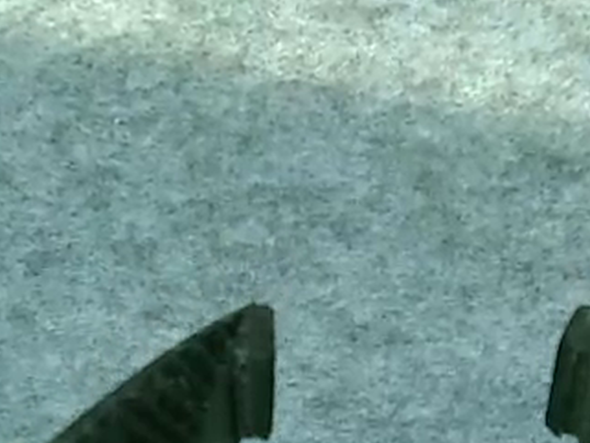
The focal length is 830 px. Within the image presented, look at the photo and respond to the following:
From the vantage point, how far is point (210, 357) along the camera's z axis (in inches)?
4.66

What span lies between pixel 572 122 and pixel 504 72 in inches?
0.79

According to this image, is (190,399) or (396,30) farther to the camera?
(396,30)

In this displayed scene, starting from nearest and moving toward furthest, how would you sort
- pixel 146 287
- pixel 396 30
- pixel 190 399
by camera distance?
pixel 190 399 → pixel 396 30 → pixel 146 287

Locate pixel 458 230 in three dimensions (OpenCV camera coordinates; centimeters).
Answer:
(4.0, 0.2, 19.9)

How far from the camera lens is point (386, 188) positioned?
0.196 meters

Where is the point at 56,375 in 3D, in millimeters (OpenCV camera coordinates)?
(-60, 39, 215)

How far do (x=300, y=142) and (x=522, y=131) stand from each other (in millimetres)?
52

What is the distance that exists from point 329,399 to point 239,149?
69 millimetres

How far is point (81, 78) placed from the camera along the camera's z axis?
190 millimetres

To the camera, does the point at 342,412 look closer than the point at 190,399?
No

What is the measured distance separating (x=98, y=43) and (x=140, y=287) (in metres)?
0.060

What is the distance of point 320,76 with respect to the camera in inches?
7.39

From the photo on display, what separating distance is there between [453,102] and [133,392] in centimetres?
11.0

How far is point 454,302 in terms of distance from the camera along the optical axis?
0.205 meters

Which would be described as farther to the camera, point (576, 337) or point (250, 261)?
point (250, 261)

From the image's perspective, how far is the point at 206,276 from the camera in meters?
0.205

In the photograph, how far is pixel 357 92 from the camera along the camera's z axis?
188mm

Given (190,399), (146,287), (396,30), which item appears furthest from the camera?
(146,287)

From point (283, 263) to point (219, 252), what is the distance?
16mm

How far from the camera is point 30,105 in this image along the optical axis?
192 mm

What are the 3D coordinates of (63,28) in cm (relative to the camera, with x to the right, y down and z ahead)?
(-5.2, -4.3, 18.6)

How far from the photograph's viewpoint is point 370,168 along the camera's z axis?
7.64 inches
